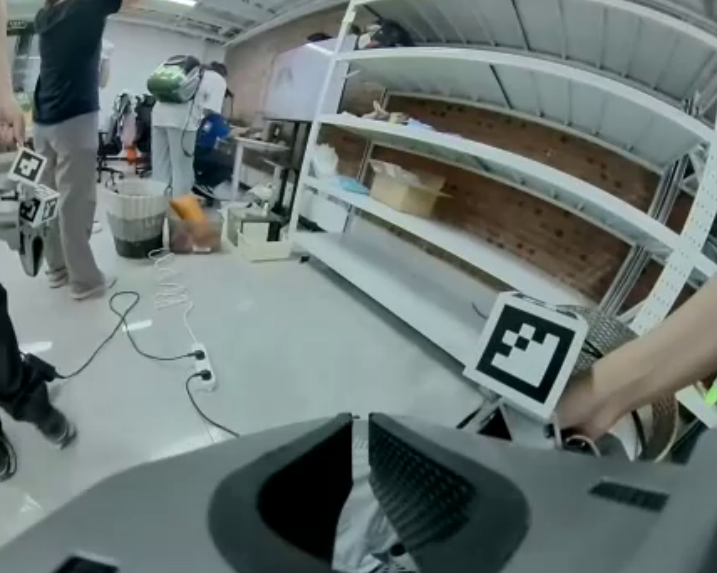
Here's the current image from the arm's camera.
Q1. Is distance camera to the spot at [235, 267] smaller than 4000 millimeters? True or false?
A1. true

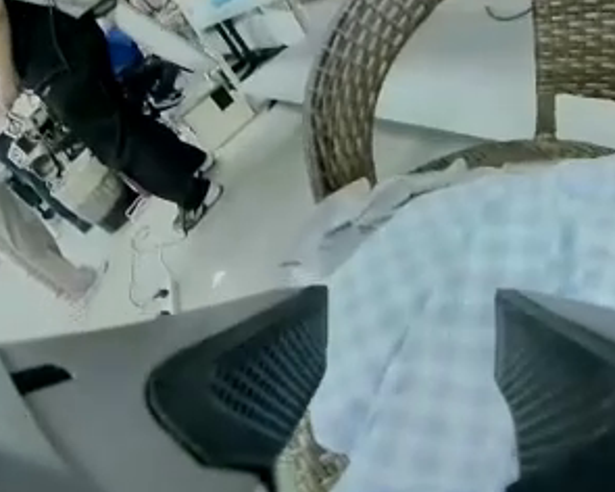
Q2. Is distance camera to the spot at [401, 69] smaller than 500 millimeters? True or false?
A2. false

